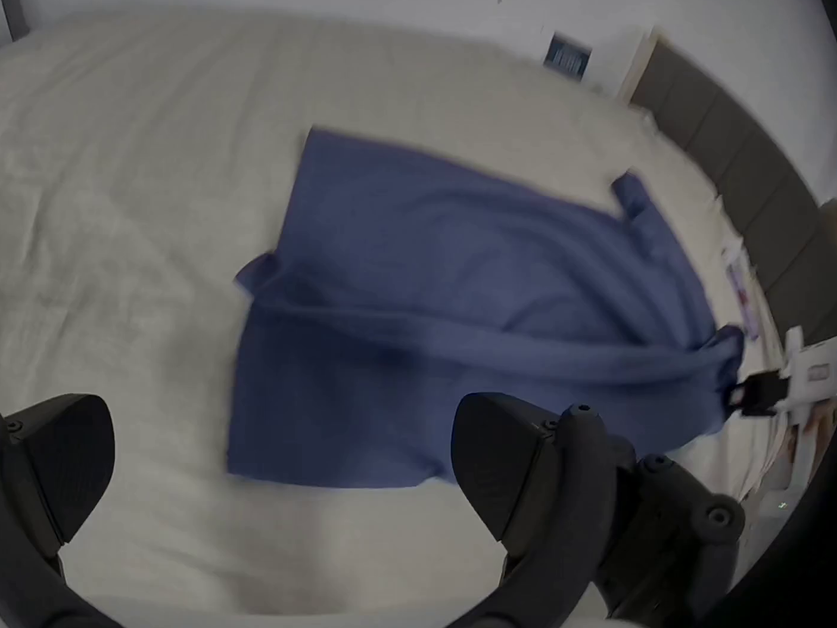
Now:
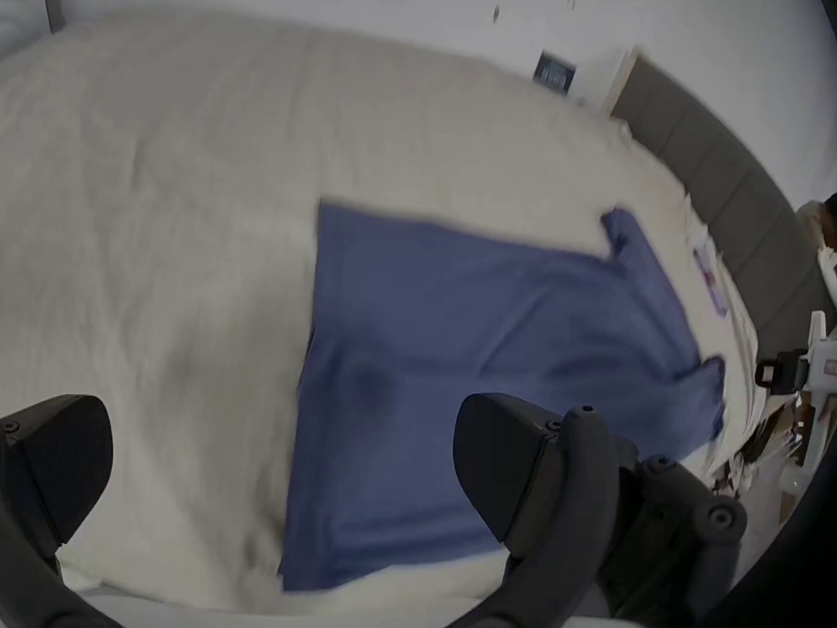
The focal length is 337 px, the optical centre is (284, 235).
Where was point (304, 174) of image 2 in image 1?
[246, 236]
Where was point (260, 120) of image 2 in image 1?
[197, 149]
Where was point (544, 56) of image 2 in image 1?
[556, 39]
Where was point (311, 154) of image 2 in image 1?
[260, 200]
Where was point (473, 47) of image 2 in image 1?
[476, 30]
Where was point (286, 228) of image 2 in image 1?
[210, 332]
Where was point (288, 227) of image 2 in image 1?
[212, 331]
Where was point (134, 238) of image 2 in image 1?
[24, 344]
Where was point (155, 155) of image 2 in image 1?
[61, 214]
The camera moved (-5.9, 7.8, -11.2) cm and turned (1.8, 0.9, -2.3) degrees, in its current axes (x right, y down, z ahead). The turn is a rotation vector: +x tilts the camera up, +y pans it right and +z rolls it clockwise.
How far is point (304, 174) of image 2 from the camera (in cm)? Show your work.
In image 1: (246, 236)
Lens distortion: small
Without the rotation = (246, 236) rotated by (-1.8, -0.9, 2.3) degrees = (240, 245)
Disparity in y = 245 − 174 = 71 px
Pixels from centre = 245 − 235 = 10 px
Depth = (focal length × move down − pixels from centre × move ahead) ÷ disparity = (337 × 7.8 − 10 × (-11.2)) ÷ 71 = (2628.6 − (-112)) ÷ 71 = 2740.6 ÷ 71 = 38.6 cm
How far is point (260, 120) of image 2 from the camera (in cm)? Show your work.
In image 1: (197, 149)
Lens distortion: small
Without the rotation = (197, 149) rotated by (-1.8, -0.9, 2.3) degrees = (195, 156)
Disparity in x = 195 − 260 = -65 px
Pixels from centre = 195 − 284 = -89 px
Depth = (focal length × move right − pixels from centre × move ahead) ÷ disparity = (337 × (-5.9) − (-89) × (-11.2)) ÷ (-65) = (-1988.3 − 996.8) ÷ (-65) = -2985.1 ÷ (-65) = 45.9 cm
